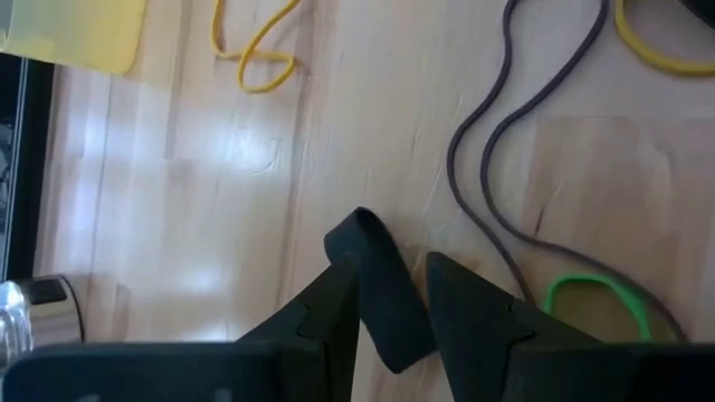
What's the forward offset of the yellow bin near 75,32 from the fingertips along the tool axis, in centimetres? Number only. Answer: 15.5
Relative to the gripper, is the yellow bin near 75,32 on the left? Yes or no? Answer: Yes.
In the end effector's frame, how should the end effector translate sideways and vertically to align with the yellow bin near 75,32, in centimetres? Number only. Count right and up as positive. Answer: -19.3, 8.0
